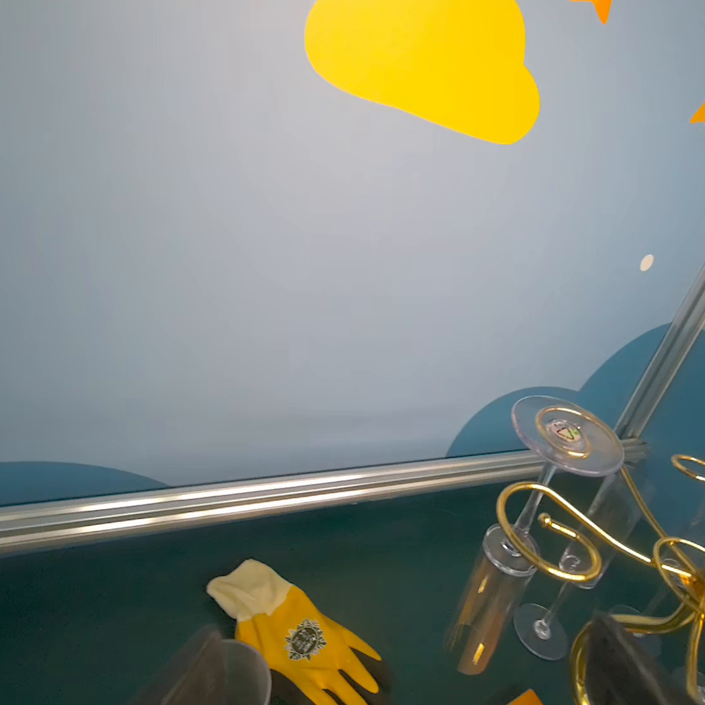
How much more must the gripper move forward for its fingers to be level with the glove at <329, 669>? A rough figure will do. -> About 21 centimetres along the axis.
The gripper should point straight at the glove at <329, 669>. How far must it move in each in-plane direction? A rough figure will do. -> Shift it 7 centimetres to the left and 34 centimetres down.
